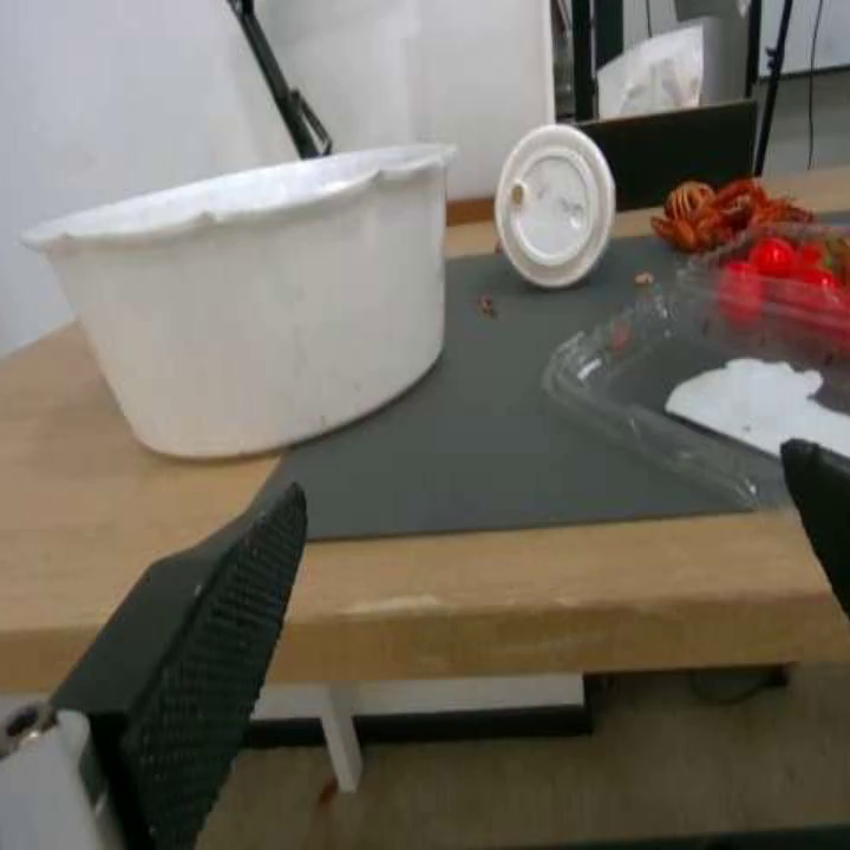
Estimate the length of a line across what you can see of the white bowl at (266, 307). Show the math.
Real span ≈ 17.7 cm
Endpoints: (92, 348), (444, 266)
Span in the image = √((444 - 92)² + (348 - 266)²) = 361 px
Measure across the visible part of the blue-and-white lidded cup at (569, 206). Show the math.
Real span ≈ 8.8 cm
Endpoints: (494, 206), (615, 206)
Span in the image = 615 - 494 = 121 px
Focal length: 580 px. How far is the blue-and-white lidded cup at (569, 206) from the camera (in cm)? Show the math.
Depth = focal length × real span / span in the image = 580 × 8.8 / 121 = 42.2 cm
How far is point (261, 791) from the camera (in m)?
1.095
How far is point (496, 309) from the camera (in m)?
0.419
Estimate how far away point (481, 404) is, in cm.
29.6
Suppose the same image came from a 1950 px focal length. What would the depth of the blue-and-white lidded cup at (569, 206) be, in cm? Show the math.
Depth = focal length × real span / span in the image = 1950 × 8.8 / 121 = 141.8 cm
